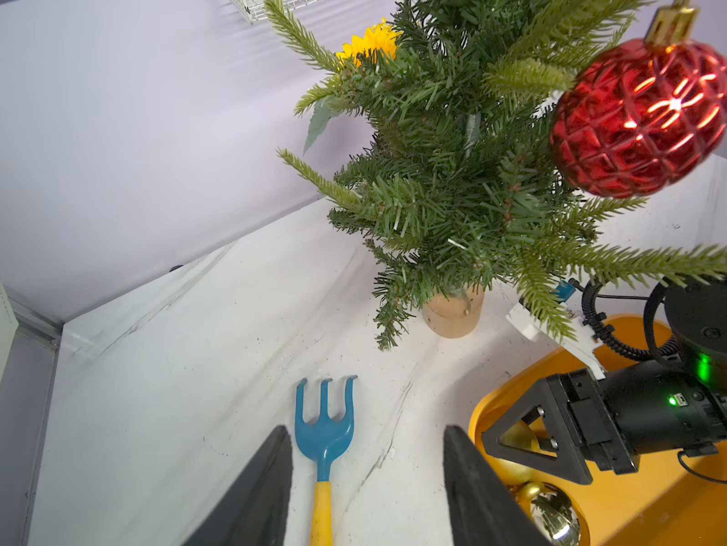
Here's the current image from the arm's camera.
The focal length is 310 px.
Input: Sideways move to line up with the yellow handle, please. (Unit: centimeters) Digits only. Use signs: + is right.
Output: -4.8
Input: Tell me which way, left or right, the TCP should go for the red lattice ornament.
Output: right
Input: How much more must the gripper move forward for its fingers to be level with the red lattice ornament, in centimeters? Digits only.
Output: 6.2
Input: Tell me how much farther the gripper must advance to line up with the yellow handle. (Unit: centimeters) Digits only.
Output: 9.9
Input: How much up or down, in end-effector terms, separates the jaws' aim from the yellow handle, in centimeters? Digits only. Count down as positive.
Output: 24.8
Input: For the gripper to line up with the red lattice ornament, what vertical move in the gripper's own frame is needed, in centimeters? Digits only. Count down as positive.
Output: -8.5
